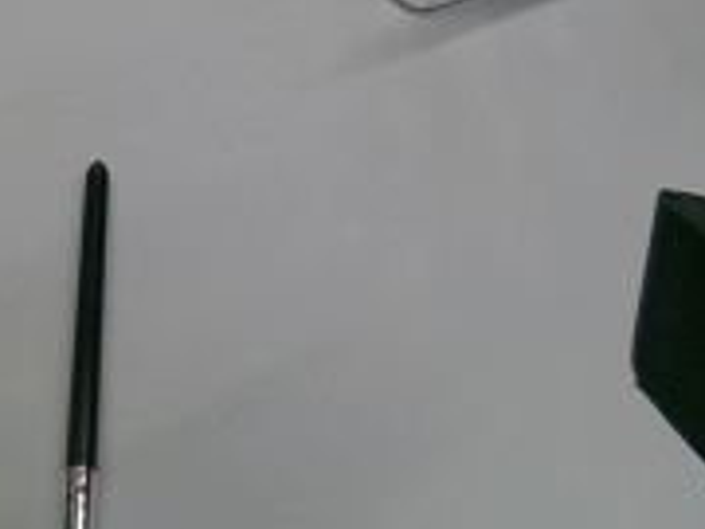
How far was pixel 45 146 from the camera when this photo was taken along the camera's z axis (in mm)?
258

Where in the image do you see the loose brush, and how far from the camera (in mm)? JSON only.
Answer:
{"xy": [80, 362], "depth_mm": 208}

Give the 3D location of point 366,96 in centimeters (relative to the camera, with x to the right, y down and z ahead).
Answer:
(0.4, -6.0, 30.2)

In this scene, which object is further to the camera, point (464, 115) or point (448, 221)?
point (464, 115)

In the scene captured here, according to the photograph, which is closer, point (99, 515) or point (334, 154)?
point (99, 515)

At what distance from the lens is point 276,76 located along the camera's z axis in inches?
11.86

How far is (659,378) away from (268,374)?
0.438 ft

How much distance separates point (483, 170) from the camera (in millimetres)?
287

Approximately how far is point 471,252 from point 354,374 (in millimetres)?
59

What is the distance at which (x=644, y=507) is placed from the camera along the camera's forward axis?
0.220 metres

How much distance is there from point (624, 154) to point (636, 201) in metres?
0.022

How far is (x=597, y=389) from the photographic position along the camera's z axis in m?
0.239

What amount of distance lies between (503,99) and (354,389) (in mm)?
138

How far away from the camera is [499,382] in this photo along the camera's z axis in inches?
9.22

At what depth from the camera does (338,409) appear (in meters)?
0.219

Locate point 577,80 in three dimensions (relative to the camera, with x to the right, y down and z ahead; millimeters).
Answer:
(81, -69, 328)

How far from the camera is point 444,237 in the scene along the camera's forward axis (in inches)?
10.42

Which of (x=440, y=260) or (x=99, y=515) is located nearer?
(x=99, y=515)
